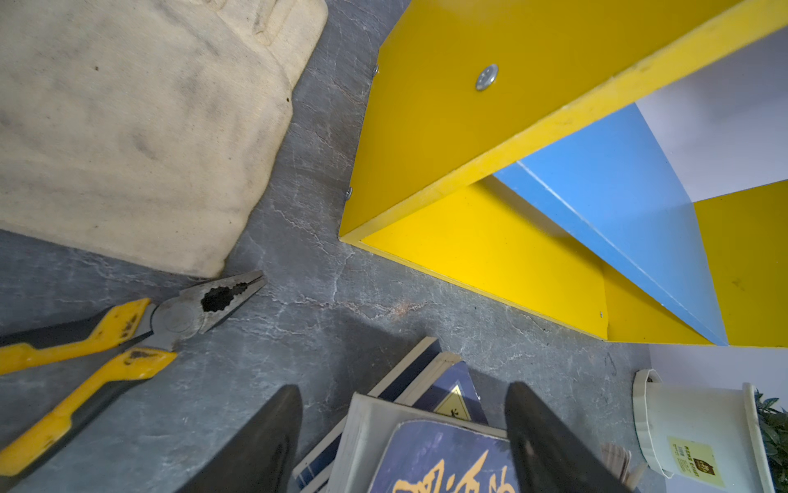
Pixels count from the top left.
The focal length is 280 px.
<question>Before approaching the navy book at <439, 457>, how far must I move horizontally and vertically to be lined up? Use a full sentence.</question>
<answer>The lateral and vertical move bringing the gripper in line with the navy book at <439, 457> is 2 centimeters right and 9 centimeters down.</answer>
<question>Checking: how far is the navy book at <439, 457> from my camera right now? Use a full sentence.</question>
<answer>Measured from the camera, the navy book at <439, 457> is 16 centimeters away.</answer>
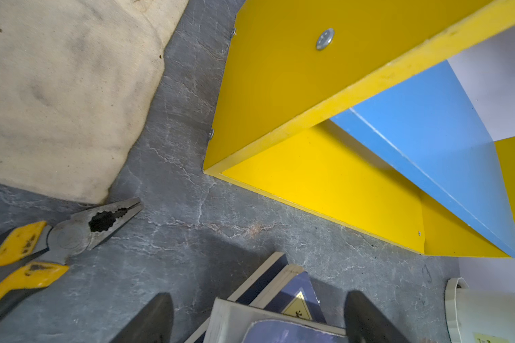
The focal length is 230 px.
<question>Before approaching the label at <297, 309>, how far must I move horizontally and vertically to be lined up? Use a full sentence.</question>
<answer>The lateral and vertical move bringing the gripper in line with the label at <297, 309> is 4 centimeters right and 10 centimeters down.</answer>
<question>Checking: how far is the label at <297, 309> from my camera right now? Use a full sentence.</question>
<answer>Measured from the camera, the label at <297, 309> is 20 centimeters away.</answer>
